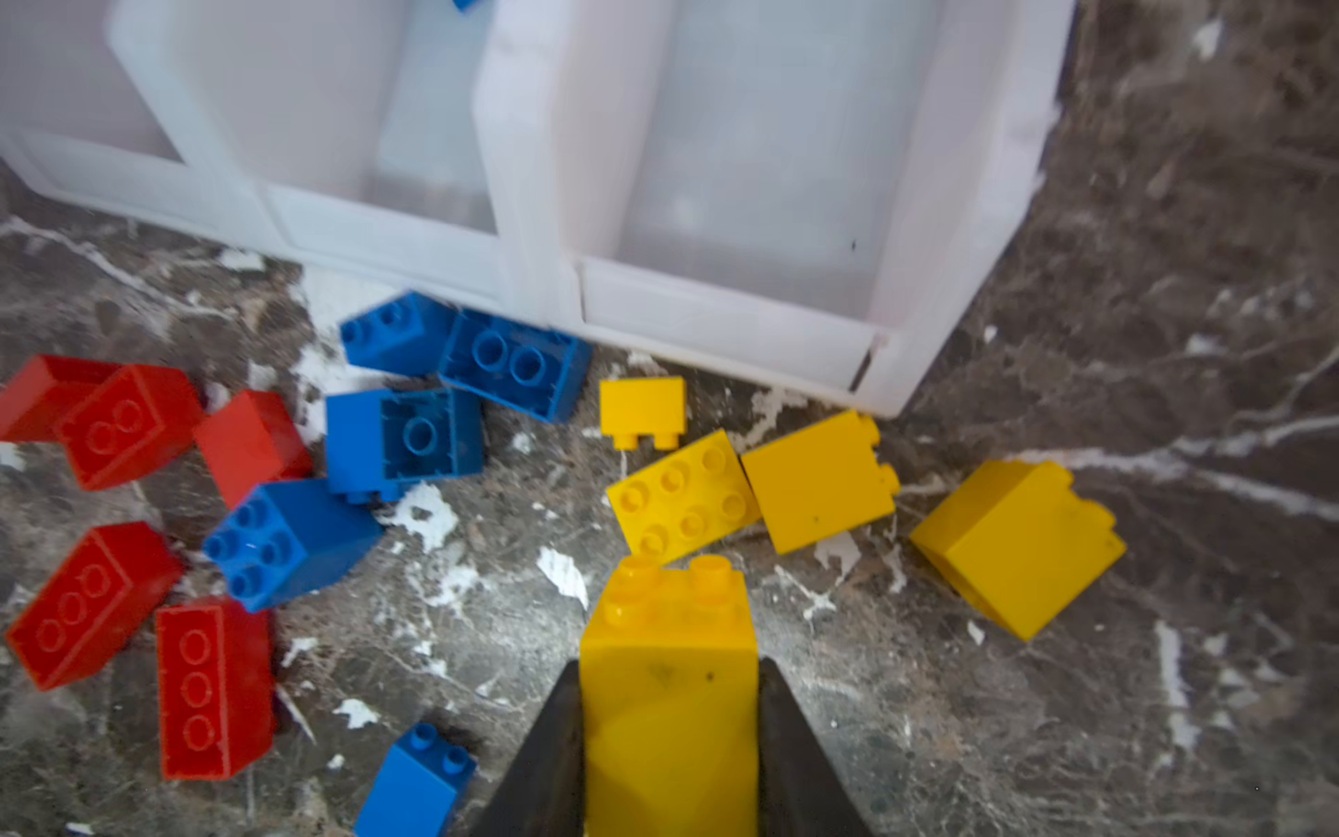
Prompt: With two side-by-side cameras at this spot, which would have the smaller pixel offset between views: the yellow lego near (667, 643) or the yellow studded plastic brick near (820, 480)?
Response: the yellow studded plastic brick

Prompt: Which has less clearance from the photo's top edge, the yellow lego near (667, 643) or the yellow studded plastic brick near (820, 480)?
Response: the yellow studded plastic brick

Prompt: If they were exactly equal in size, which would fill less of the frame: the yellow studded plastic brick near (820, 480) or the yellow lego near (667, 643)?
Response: the yellow studded plastic brick

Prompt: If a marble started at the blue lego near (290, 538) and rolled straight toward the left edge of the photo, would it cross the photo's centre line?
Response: no

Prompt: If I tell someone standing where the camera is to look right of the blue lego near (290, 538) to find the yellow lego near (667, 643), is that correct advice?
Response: yes

